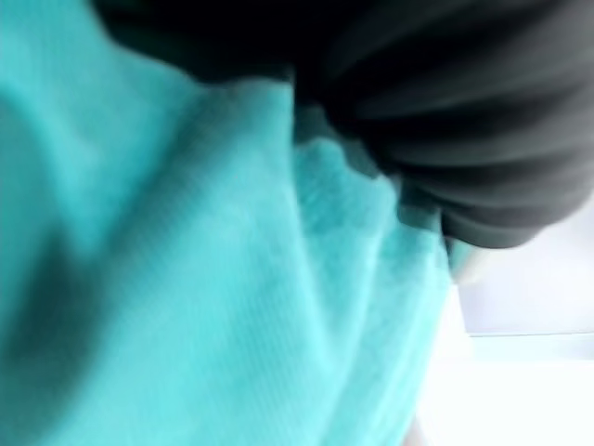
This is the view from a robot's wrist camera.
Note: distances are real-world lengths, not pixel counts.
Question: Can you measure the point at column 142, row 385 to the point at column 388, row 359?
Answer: 5.5 cm

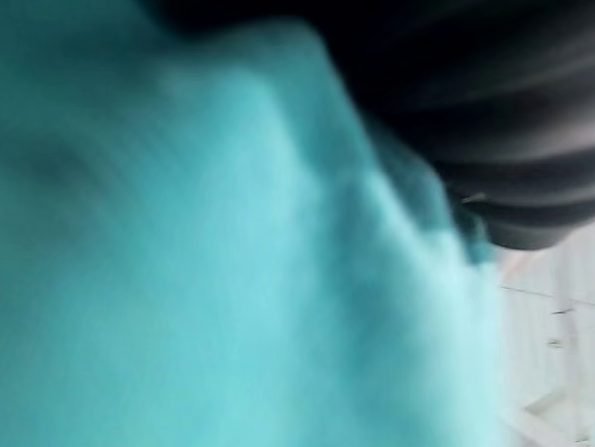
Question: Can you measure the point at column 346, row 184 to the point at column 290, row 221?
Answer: 1.5 cm

